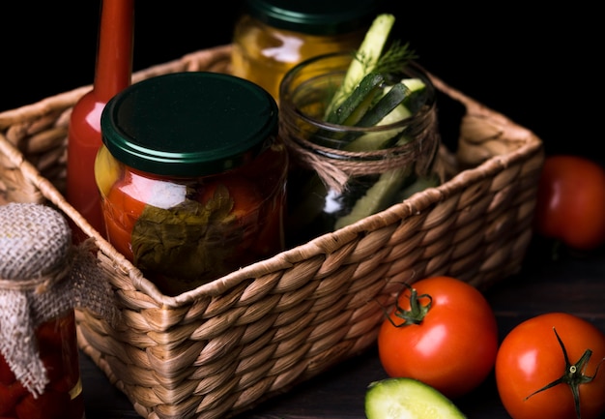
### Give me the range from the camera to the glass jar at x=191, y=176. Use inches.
28.8 inches

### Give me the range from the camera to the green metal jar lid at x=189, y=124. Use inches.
29.8 inches

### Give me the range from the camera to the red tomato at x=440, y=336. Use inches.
31.0 inches

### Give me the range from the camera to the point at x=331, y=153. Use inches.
31.4 inches

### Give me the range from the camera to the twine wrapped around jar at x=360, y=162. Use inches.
31.4 inches

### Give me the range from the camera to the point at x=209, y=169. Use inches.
28.7 inches

